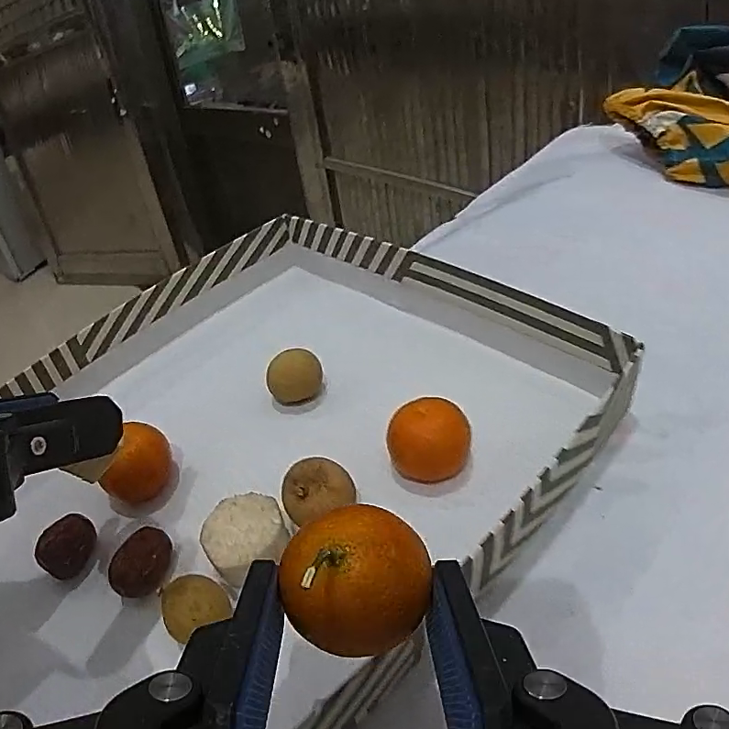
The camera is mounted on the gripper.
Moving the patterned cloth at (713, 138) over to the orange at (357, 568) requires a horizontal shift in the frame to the left.
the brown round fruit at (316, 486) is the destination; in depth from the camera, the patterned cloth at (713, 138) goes closer
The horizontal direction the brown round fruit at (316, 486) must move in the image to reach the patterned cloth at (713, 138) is right.
